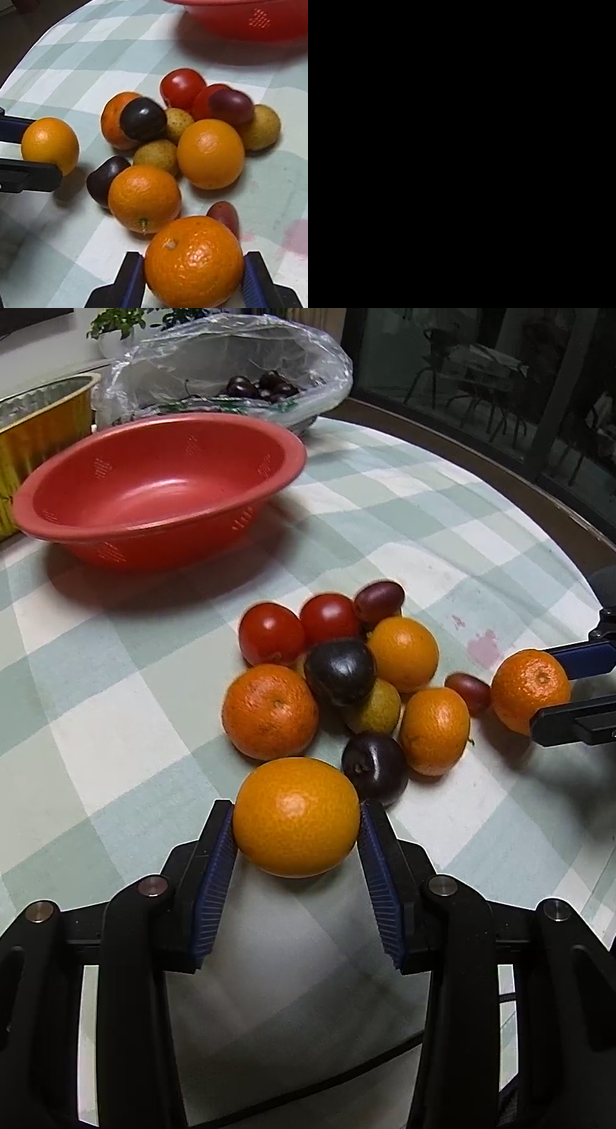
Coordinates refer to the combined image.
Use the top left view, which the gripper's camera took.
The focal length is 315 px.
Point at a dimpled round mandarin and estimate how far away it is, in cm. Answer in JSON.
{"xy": [194, 263], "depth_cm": 10.5}
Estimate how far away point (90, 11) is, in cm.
41.4
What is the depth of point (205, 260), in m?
0.105
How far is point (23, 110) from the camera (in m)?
0.295
